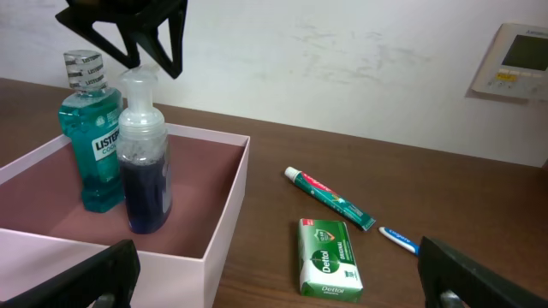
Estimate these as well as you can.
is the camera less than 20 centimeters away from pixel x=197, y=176 No.
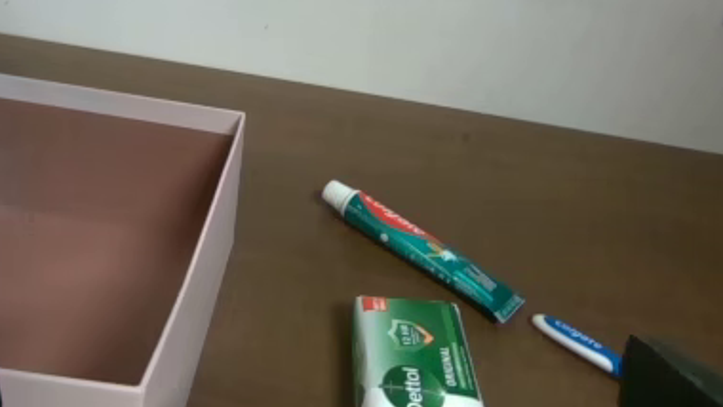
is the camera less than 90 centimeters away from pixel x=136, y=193 Yes.
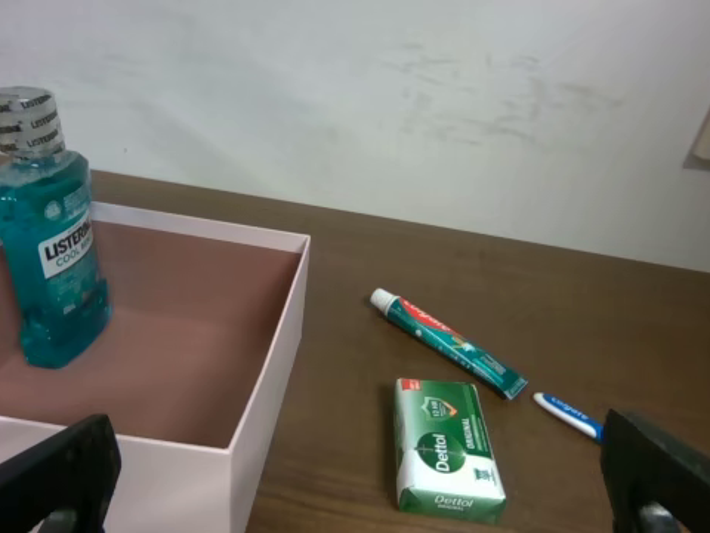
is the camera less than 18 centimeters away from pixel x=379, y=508 No.
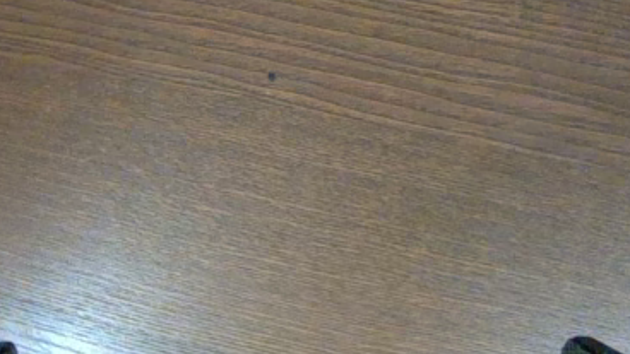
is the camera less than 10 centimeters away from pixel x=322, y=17 No.
